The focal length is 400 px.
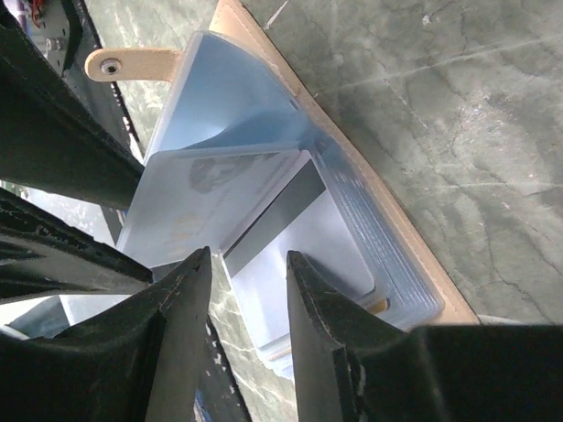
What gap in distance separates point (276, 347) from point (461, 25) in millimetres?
137

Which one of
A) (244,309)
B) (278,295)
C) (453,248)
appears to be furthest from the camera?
(244,309)

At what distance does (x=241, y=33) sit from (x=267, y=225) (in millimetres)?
84

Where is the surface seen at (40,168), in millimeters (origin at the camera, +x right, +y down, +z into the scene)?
(-82, -14, 131)

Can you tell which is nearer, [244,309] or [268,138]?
[268,138]

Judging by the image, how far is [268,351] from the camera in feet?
0.582

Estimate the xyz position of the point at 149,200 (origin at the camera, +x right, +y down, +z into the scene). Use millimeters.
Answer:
(-42, -4, 126)

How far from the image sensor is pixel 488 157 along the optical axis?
0.111 meters

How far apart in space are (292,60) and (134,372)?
130 millimetres

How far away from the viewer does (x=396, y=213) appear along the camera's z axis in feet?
0.439

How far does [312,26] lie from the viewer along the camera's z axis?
0.468 ft

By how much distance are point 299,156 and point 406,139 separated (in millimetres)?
36

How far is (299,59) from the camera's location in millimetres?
151

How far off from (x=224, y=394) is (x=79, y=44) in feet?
0.973

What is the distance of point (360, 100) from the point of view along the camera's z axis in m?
0.136

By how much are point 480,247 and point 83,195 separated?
0.436ft

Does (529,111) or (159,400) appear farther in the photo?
(529,111)

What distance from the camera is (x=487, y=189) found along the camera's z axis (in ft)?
0.371

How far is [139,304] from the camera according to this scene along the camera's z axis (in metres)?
0.090

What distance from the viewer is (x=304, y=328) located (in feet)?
0.255

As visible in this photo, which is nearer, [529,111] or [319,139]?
[529,111]

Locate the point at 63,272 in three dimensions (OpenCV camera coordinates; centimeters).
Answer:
(-6.7, 1.9, 11.8)

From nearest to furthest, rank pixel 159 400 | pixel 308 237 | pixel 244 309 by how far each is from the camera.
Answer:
pixel 159 400 < pixel 308 237 < pixel 244 309
